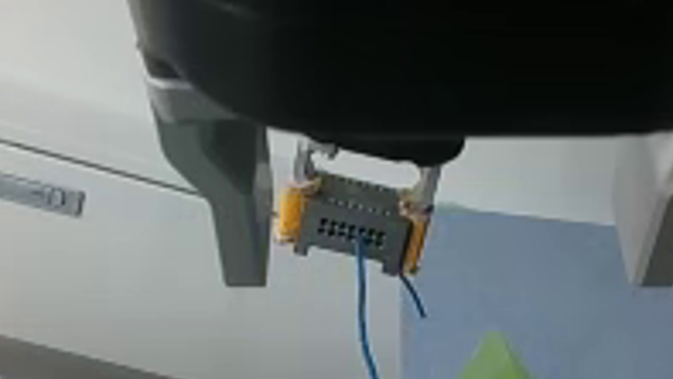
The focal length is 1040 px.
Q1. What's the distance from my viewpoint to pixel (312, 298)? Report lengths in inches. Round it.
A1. Approx. 45 in.

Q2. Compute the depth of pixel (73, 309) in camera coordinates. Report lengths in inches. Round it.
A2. Approx. 45 in.

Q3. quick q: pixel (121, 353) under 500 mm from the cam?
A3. No.

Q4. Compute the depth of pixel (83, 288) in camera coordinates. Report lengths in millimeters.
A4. Approx. 1130 mm.

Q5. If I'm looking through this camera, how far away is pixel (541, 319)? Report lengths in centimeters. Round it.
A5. Approx. 97 cm.

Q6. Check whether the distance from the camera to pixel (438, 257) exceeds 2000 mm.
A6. No.

